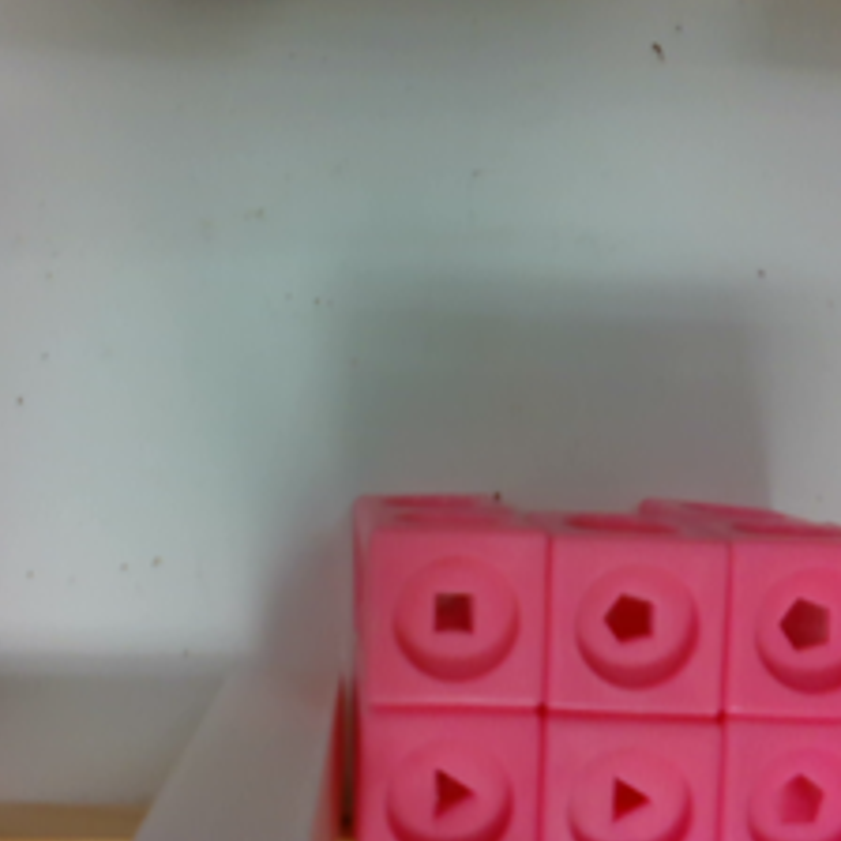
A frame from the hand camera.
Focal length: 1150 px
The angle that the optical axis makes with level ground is 85 deg.
